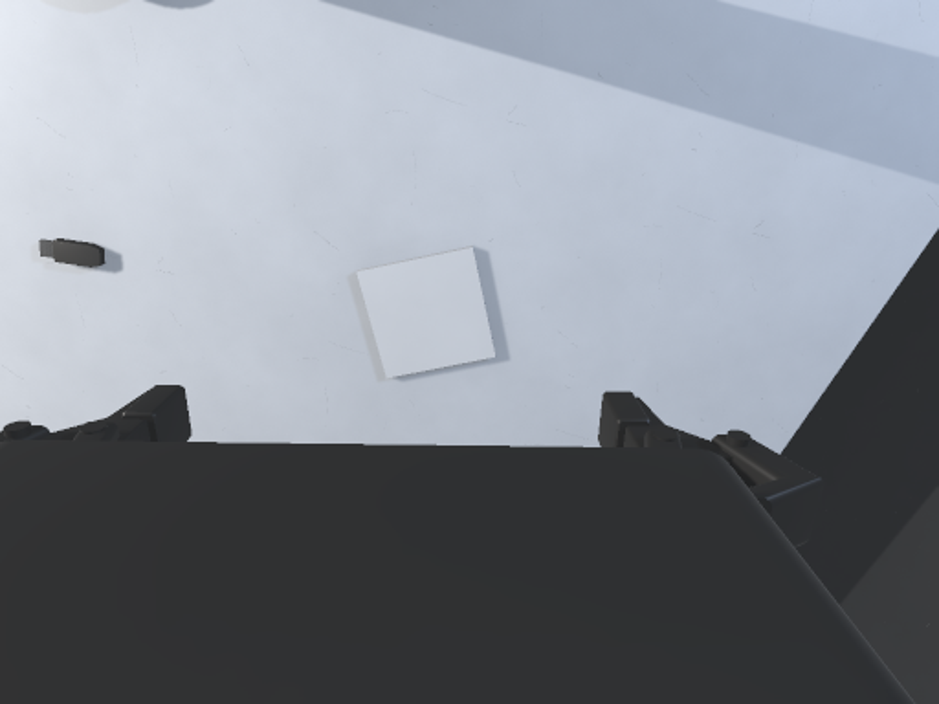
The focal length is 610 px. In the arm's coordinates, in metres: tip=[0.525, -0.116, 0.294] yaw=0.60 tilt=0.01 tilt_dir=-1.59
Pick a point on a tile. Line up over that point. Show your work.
Tile: at (428, 312)
Where the gripper would land: (440, 224)
Error right in the image ≈ -0.008 m
Error up in the image ≈ -0.059 m
Image right, in the arm's axes = (cos(yaw), sin(yaw)) = (cos(0.60), sin(0.60)) = (0.825, 0.565)
Image up, in the arm's axes = (-sin(yaw), cos(yaw)) = (-0.565, 0.825)
Move = error right × image right + error up × image up = -0.008 × (0.825, 0.565) + (-0.059) × (-0.565, 0.825) = (0.027, -0.053) m
New position = tip + move = (0.525, -0.116) + (0.027, -0.053) = (0.552, -0.169) m
Distance to move = √(0.027² + (-0.053)²) = 0.059 m
Lined up before moving (within 0.02 m)? 0.059 ≥ 0.02, so no
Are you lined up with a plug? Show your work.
Plug: at (72, 252)
Where the gripper would land: (440, 224)
Error right in the image ≈ -0.242 m
Error up in the image ≈ -0.021 m
Image right, in the arm's axes = (cos(yaw), sin(yaw)) = (cos(0.60), sin(0.60)) = (0.825, 0.565)
Image up, in the arm's axes = (-sin(yaw), cos(yaw)) = (-0.565, 0.825)
Move = error right × image right + error up × image up = -0.242 × (0.825, 0.565) + (-0.021) × (-0.565, 0.825) = (-0.188, -0.154) m
New position = tip + move = (0.525, -0.116) + (-0.188, -0.154) = (0.337, -0.270) m
Distance to move = √((-0.188)² + (-0.154)²) = 0.243 m
Lined up (within 0.02 m)? 0.243 ≥ 0.02, so no
